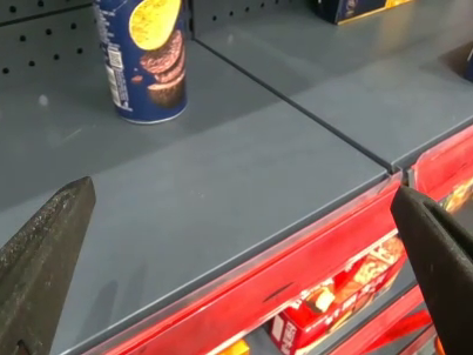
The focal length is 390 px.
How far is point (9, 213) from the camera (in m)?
0.239
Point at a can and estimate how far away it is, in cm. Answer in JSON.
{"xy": [140, 24], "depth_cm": 24.8}
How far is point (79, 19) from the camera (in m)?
0.338
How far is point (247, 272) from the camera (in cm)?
22.2
